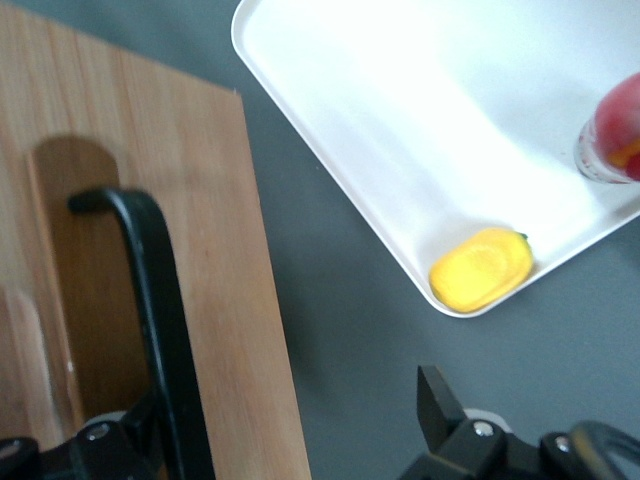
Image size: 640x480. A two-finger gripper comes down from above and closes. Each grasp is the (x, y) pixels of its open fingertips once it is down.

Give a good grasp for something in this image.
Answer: [[454, 230], [513, 306]]

